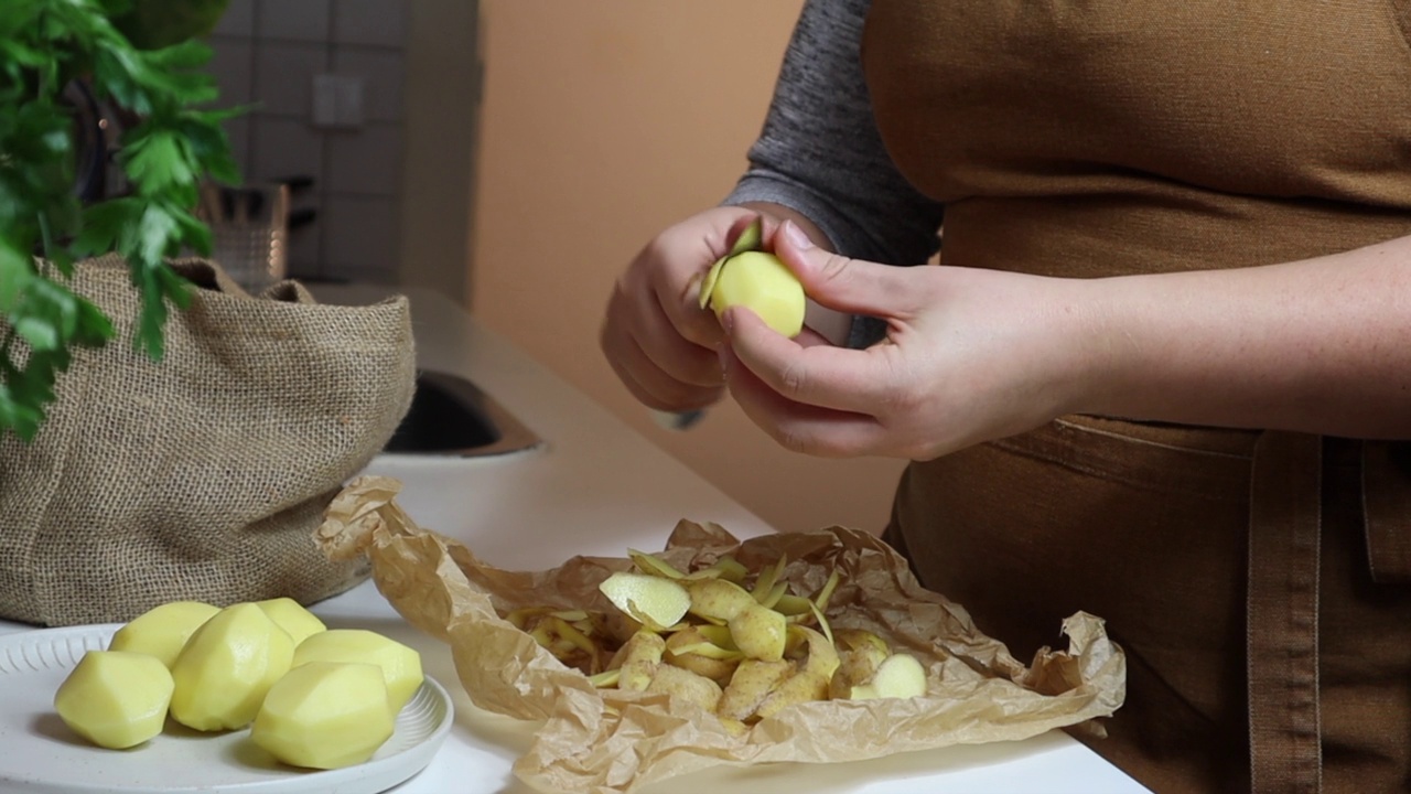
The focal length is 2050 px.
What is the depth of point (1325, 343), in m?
0.980
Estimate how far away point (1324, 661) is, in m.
1.088
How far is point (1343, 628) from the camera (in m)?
1.085
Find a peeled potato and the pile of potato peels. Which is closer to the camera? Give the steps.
Peeled potato: at (325, 715), depth: about 82.8 cm
Pile of potato peels: at (723, 642), depth: about 97.8 cm
Depths: 82.8 < 97.8
Closer to the camera: peeled potato
